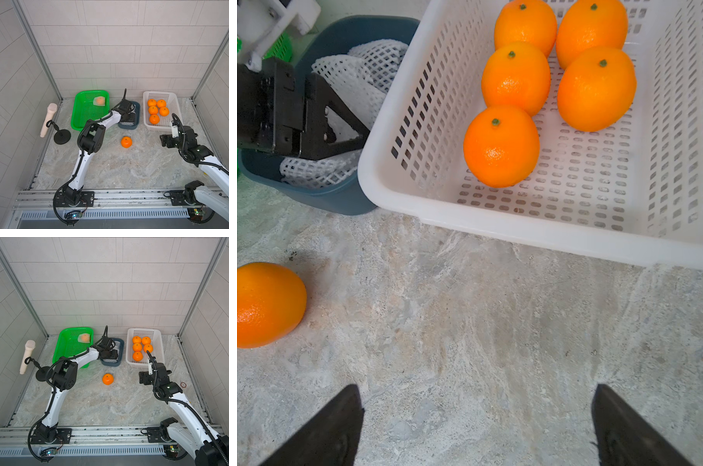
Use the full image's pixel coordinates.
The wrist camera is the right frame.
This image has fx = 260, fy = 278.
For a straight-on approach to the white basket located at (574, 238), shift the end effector 6cm to the right and 2cm up.
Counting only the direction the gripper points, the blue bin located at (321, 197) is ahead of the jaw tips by 19cm.
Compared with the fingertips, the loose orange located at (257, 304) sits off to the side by 19cm to the left.
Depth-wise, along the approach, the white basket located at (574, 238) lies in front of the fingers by 8cm.
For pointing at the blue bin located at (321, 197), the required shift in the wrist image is up.
